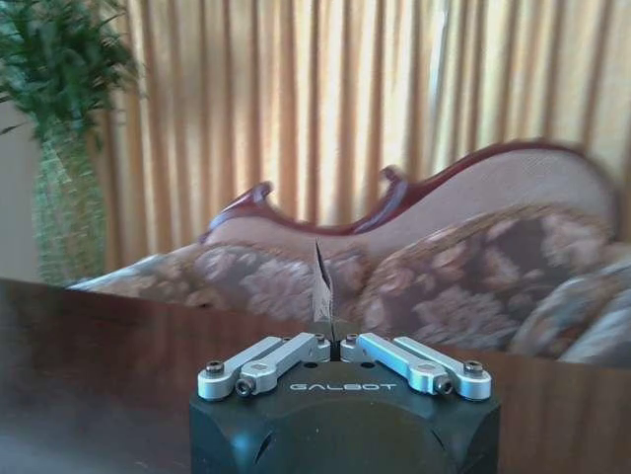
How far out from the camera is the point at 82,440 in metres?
0.280

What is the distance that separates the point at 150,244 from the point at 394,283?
1877mm

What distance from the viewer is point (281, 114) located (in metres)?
2.194

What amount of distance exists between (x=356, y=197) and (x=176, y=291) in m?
1.130

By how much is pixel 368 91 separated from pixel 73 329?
1890 millimetres

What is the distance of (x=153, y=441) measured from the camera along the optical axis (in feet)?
0.912

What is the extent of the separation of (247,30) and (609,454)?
238.0 centimetres

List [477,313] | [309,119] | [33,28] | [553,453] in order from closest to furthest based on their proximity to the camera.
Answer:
1. [553,453]
2. [477,313]
3. [33,28]
4. [309,119]

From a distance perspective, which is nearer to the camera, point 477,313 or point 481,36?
point 477,313

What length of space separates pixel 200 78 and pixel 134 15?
0.571 m

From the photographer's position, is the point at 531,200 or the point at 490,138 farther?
the point at 490,138

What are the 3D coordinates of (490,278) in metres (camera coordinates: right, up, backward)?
(0.570, -0.126, -1.224)

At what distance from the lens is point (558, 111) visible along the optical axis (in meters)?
1.830

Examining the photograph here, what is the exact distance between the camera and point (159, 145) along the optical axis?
2.467 meters

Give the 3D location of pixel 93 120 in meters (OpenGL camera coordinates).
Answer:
(-1.101, 0.598, -1.932)

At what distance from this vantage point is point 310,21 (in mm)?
2041

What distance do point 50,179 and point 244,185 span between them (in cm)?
99.2

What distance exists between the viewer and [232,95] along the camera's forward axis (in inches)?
89.17

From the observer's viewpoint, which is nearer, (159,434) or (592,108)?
(159,434)

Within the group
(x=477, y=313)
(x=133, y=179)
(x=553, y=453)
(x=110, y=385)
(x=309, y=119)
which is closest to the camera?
(x=553, y=453)

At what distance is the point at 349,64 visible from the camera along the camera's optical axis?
2035mm

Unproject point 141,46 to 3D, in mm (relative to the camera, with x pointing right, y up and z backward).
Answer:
(-1046, 1185, -2356)

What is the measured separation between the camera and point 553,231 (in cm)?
117.1
